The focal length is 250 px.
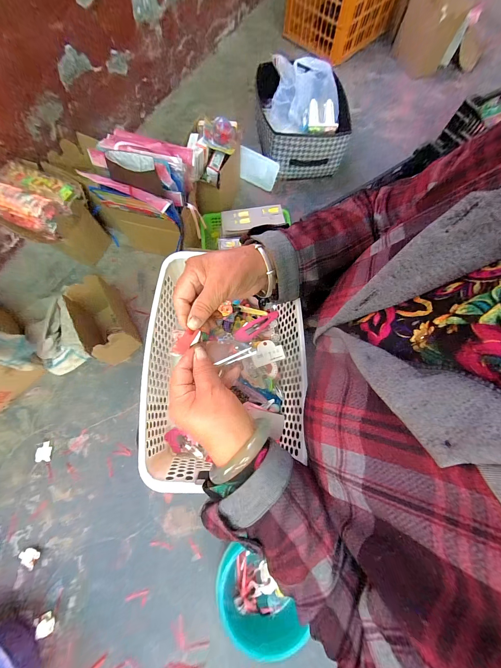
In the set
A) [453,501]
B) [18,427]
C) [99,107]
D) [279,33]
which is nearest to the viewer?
[453,501]

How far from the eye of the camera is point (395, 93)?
50.34 inches

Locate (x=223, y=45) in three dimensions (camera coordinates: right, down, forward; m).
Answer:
(-0.148, -1.603, 1.386)

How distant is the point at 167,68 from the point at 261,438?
164.5cm

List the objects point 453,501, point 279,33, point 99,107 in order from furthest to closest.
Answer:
point 279,33, point 99,107, point 453,501

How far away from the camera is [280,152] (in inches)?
37.66

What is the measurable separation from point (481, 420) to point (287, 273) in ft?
0.693

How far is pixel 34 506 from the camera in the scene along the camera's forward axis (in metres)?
0.694

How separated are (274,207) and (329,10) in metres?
1.166

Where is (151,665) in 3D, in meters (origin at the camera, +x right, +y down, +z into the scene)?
(-0.240, 0.803, 0.604)

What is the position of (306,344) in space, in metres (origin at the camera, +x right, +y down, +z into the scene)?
(0.073, 0.014, 0.327)

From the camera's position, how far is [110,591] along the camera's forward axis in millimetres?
637

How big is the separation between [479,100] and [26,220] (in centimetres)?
164.3

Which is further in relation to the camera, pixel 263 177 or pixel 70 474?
pixel 263 177

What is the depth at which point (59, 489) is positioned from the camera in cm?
70.5

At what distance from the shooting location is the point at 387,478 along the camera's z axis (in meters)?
0.182

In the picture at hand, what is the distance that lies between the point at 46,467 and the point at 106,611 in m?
0.397

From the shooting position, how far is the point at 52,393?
2.585 ft

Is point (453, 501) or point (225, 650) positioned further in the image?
point (225, 650)

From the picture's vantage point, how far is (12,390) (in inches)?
28.52

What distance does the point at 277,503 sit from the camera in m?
0.215

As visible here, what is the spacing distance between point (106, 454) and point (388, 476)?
806 mm

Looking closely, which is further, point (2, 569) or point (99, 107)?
point (99, 107)
